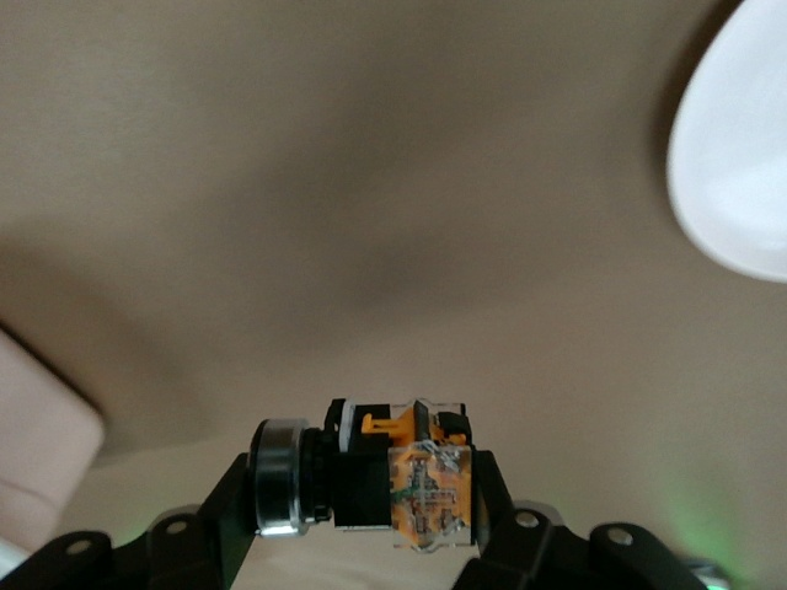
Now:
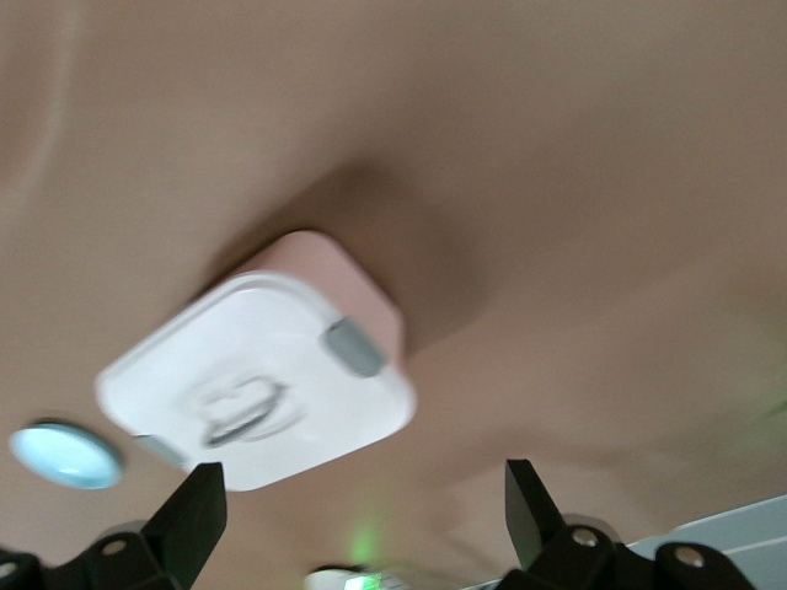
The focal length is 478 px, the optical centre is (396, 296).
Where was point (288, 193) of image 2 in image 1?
out of view
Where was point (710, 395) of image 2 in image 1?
[462, 551]
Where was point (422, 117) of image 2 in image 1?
[101, 219]
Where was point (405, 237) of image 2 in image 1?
[101, 343]
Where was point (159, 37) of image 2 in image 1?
out of view
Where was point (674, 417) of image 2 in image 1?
[426, 559]
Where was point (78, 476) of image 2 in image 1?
out of view
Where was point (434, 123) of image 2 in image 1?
[120, 231]
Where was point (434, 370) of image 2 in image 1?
[161, 471]
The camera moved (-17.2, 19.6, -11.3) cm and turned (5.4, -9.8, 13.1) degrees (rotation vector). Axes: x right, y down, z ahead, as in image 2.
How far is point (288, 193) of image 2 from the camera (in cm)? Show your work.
In image 1: out of view, so can't triangulate
Estimated depth: about 53.0 cm
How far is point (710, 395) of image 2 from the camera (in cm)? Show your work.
In image 1: (462, 551)
Lens distortion: small
Corrected for the turn = (462, 551) rotated by (-5.4, 9.8, -13.1) degrees = (623, 593)
Parallax in y = 593 - 395 = 198 px
Pixels from centre = 593 - 296 = 297 px
Depth = (focal length * move down - pixels from centre * move ahead) / parallax = (478 * 19.6 - 297 * (-11.3)) / 198 = (9368.8 - (-3356.1)) / 198 = 12724.9 / 198 = 64.3 cm
